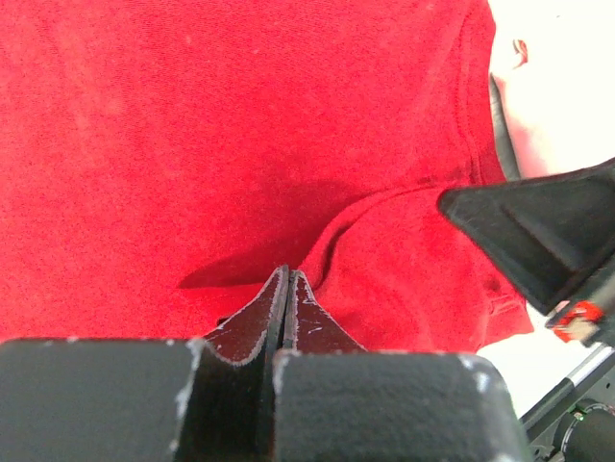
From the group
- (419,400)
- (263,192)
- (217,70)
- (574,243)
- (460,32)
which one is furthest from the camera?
(460,32)

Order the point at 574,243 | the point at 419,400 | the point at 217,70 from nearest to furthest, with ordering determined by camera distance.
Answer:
the point at 419,400, the point at 574,243, the point at 217,70

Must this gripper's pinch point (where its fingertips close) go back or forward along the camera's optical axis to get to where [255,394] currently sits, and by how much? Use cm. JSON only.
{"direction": "back", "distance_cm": 9.7}

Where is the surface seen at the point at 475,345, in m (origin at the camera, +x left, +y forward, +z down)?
(-0.113, 0.249, 0.074)

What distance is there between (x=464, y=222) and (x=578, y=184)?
0.179ft

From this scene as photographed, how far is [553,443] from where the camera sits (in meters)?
0.345

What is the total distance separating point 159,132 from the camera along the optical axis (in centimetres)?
18.0

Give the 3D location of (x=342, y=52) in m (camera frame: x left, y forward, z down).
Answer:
(-0.020, 0.206, -0.099)

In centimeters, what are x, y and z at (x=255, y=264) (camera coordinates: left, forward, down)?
(2.8, 21.0, 1.7)

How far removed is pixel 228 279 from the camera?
206mm

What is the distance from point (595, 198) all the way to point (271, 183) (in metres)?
0.148

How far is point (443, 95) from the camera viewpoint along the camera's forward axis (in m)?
0.234

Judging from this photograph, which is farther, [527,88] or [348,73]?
[527,88]

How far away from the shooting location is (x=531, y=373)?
327 millimetres

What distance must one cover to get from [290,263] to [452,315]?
0.369 feet

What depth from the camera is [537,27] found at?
0.245 meters

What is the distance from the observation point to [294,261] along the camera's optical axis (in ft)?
0.718

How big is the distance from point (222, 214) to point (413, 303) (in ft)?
0.416

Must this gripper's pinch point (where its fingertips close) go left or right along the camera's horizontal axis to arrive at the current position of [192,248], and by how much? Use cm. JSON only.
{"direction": "left", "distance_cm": 5.3}

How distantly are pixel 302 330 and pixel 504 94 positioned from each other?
22.9 centimetres

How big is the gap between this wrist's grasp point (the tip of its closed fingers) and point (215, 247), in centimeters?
6.7

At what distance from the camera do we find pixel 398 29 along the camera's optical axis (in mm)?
215

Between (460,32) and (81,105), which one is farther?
(460,32)

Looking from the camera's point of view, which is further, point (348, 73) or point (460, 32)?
point (460, 32)

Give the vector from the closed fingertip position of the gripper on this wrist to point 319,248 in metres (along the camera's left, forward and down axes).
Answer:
(-0.013, 0.063, -0.009)

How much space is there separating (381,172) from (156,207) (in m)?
0.130

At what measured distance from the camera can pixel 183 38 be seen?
176mm
